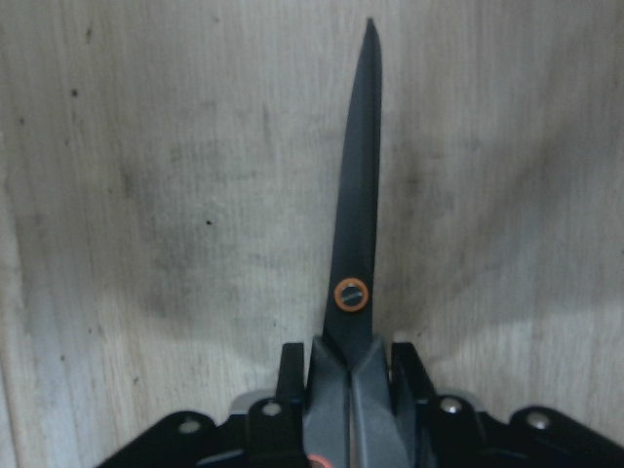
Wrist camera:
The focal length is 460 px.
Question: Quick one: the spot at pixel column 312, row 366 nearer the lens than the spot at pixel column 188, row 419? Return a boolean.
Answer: False

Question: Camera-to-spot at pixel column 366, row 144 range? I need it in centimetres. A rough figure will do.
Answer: Somewhere near 14cm.

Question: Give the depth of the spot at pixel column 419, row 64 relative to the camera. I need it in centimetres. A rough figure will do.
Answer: Approximately 15cm.

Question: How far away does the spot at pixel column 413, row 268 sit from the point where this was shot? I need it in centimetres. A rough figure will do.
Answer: Looks like 16cm.

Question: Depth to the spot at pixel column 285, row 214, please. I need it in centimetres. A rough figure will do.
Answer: Approximately 15cm.

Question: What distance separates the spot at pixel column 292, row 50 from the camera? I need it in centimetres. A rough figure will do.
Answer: Around 14cm.

